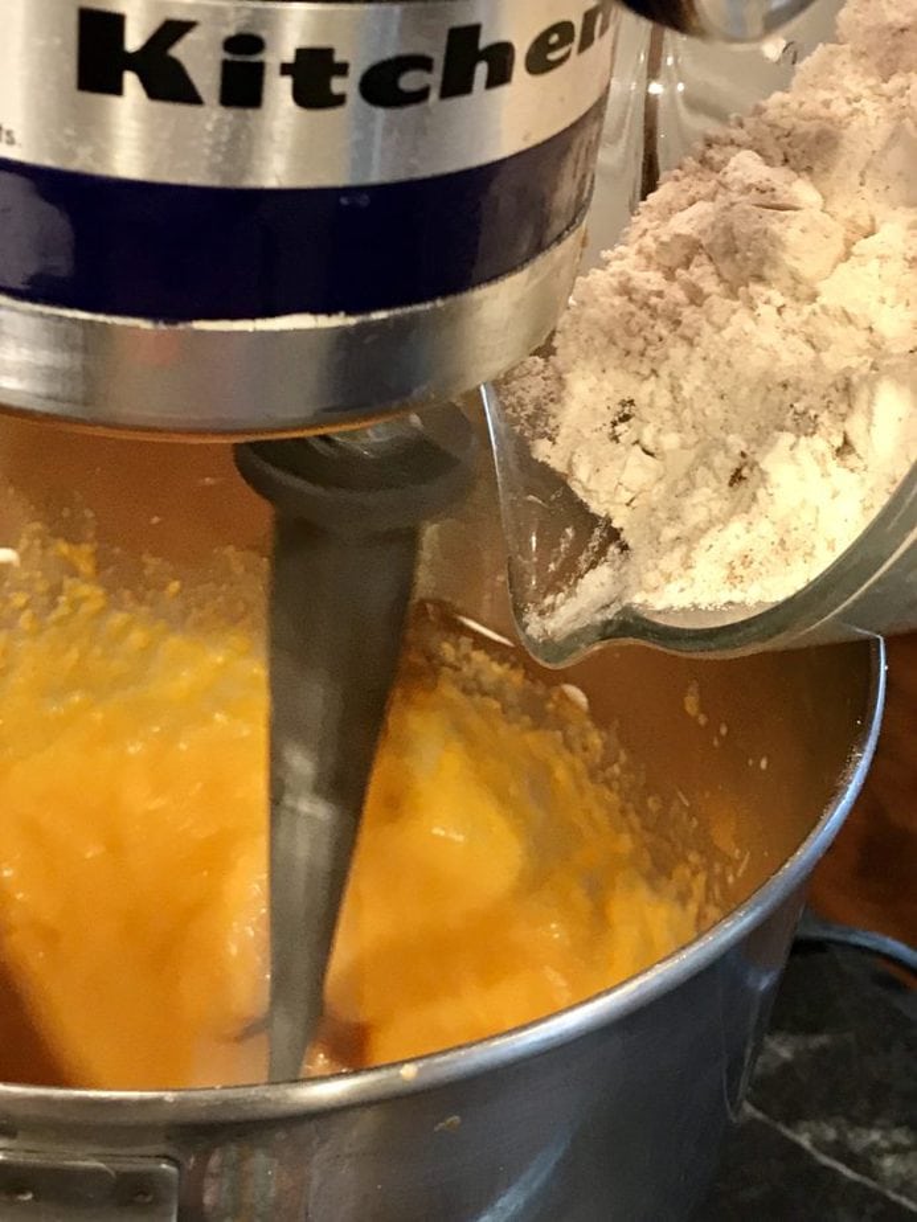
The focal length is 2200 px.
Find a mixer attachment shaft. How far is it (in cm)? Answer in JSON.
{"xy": [338, 663], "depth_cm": 47.4}
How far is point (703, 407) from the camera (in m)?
0.466
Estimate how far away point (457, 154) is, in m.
0.357
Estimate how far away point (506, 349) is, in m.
0.381
